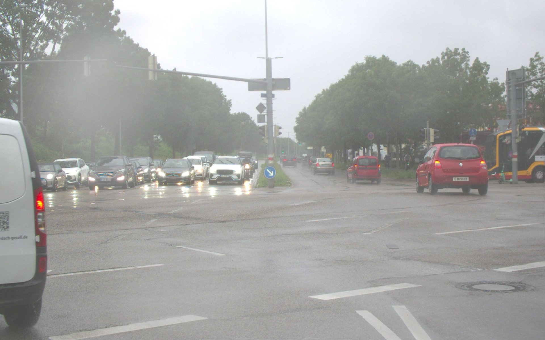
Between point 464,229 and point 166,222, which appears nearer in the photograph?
point 464,229

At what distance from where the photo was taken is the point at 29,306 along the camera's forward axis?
717cm

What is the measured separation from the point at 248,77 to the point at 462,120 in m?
31.0

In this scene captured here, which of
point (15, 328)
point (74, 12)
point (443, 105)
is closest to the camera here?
point (15, 328)

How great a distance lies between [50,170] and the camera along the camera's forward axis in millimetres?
7401

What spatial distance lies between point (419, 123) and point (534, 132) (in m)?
15.1

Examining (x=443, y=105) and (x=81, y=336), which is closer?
(x=81, y=336)

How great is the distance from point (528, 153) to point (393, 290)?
1677 inches

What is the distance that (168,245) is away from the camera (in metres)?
14.8

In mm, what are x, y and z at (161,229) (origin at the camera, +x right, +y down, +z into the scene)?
(-1950, 1115, 17295)

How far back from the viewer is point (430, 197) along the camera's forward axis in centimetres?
2462

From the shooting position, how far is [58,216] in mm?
7463

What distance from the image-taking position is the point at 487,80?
7543cm

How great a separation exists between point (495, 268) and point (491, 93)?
6781cm

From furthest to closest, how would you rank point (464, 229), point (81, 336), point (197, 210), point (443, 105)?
1. point (443, 105)
2. point (197, 210)
3. point (464, 229)
4. point (81, 336)

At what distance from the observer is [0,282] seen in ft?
23.4

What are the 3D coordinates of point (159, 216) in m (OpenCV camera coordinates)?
(-2.25, 1.02, 19.74)

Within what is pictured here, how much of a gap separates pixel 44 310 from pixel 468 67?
71312 mm

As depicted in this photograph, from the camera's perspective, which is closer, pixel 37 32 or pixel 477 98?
pixel 37 32

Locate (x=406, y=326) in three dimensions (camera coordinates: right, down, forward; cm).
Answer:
(119, 140, 855)

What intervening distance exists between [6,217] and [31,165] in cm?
43

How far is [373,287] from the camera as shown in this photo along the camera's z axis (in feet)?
35.1

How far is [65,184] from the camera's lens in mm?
7469
